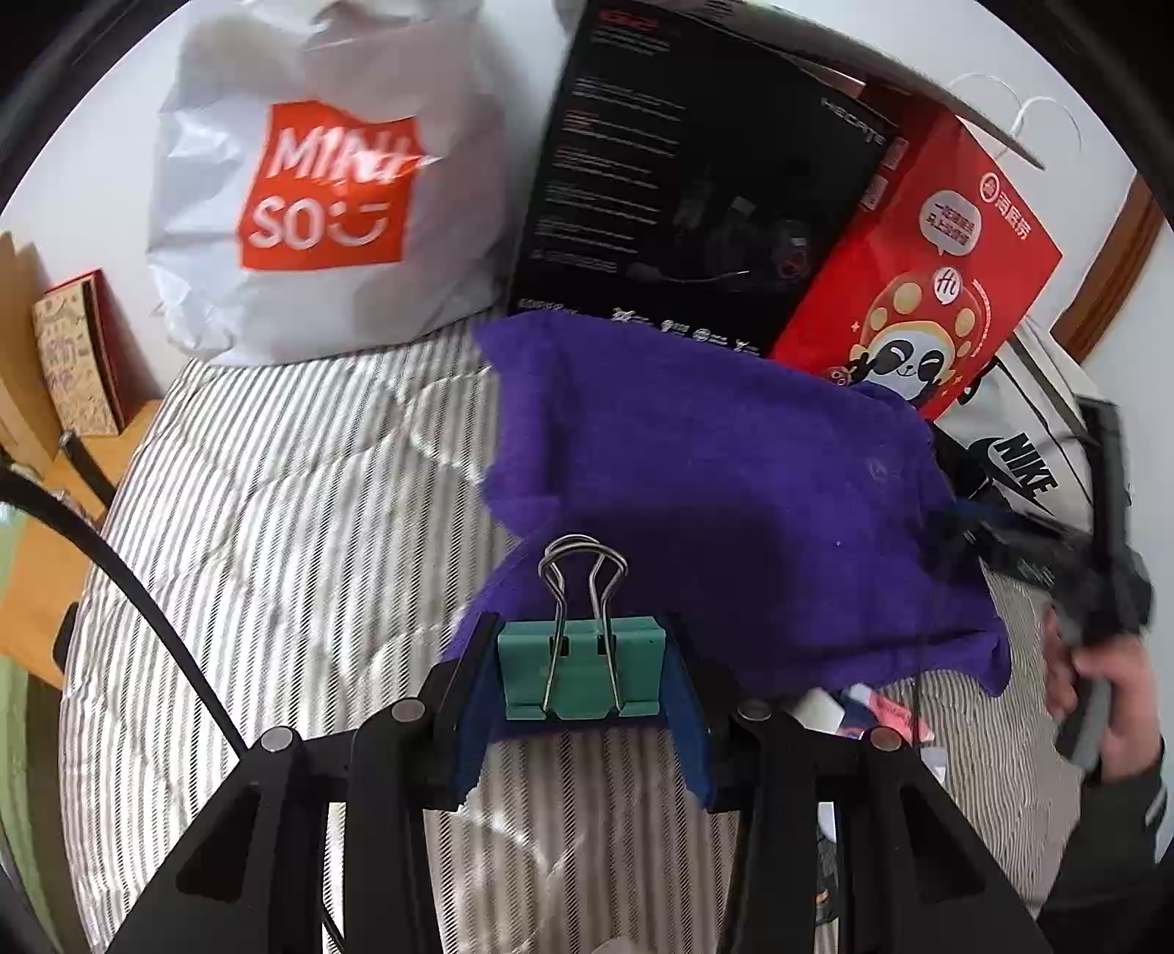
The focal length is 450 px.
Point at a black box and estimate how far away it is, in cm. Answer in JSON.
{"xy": [703, 173], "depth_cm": 20.4}
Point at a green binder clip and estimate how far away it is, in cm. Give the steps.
Location: (601, 671)
Edges: (504, 627), (660, 627)
Size in pixels = 660 - 504 = 156 px
Actual size ≈ 3.9 cm
Distance = focal length × actual size / size in pixels = 450 × 3.9 / 156 = 11.2 cm
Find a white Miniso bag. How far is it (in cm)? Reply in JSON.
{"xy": [328, 200], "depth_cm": 13.6}
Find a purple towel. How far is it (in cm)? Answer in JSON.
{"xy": [764, 498], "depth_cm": 25.3}
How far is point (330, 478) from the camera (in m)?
0.198
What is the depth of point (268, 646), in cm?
14.9
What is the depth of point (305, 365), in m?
0.230
